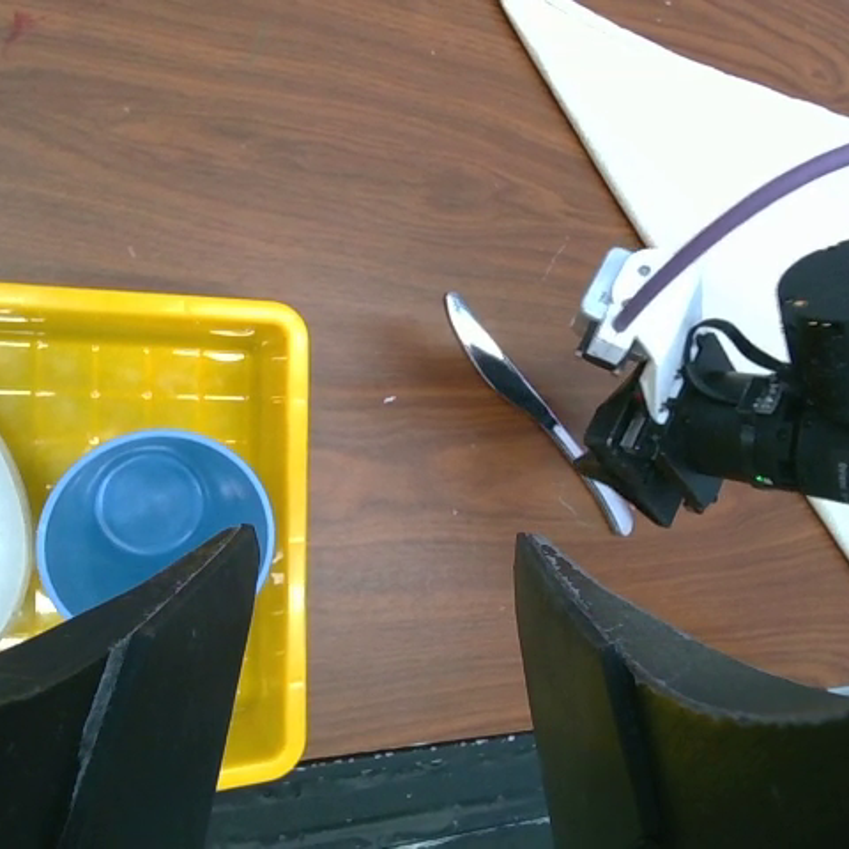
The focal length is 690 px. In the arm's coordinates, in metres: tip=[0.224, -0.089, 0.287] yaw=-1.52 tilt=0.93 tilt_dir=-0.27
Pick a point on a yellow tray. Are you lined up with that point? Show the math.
Yellow tray: pixel (69, 370)
Spot straight below the gripper: (260, 496)
Gap right in the image: about -0.079 m
Gap up in the image: about 0.060 m
Image right, in the arm's axes = (cos(yaw), sin(yaw)) = (cos(-1.52), sin(-1.52)) = (0.051, -0.999)
Image up, in the arm's axes = (-sin(yaw), cos(yaw)) = (0.999, 0.051)
Move = gap right * image right + gap up * image up = -0.079 * (0.051, -0.999) + 0.060 * (0.999, 0.051) = (0.056, 0.082) m
Goal = tip + move = (0.224, -0.089) + (0.056, 0.082) = (0.280, -0.007) m
Length of the move = sqrt(0.056^2 + 0.082^2) = 0.099 m
Lined up (within 0.02 m)? 0.099 >= 0.02, so no
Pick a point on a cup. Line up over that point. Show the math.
Cup: pixel (149, 494)
Spot straight below the gripper: (260, 496)
Gap right in the image: about -0.038 m
Gap up in the image: about -0.007 m
Image right, in the arm's axes = (cos(yaw), sin(yaw)) = (cos(-1.52), sin(-1.52)) = (0.051, -0.999)
Image up, in the arm's axes = (-sin(yaw), cos(yaw)) = (0.999, 0.051)
Move = gap right * image right + gap up * image up = -0.038 * (0.051, -0.999) + (-0.007) * (0.999, 0.051) = (-0.009, 0.038) m
Goal = tip + move = (0.224, -0.089) + (-0.009, 0.038) = (0.215, -0.051) m
Length of the move = sqrt((-0.009)^2 + 0.038^2) = 0.039 m
Lined up already (within 0.02 m)? 0.039 >= 0.02, so no
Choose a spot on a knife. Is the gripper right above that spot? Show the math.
Knife: pixel (494, 367)
Spot straight below the gripper: (260, 496)
Gap right in the image: about 0.172 m
Gap up in the image: about 0.072 m
Image right, in the arm's axes = (cos(yaw), sin(yaw)) = (cos(-1.52), sin(-1.52)) = (0.051, -0.999)
Image up, in the arm's axes = (-sin(yaw), cos(yaw)) = (0.999, 0.051)
Move = gap right * image right + gap up * image up = 0.172 * (0.051, -0.999) + 0.072 * (0.999, 0.051) = (0.081, -0.168) m
Goal = tip + move = (0.224, -0.089) + (0.081, -0.168) = (0.305, -0.257) m
Length of the move = sqrt(0.081^2 + (-0.168)^2) = 0.187 m
Lined up (within 0.02 m)? 0.187 >= 0.02, so no
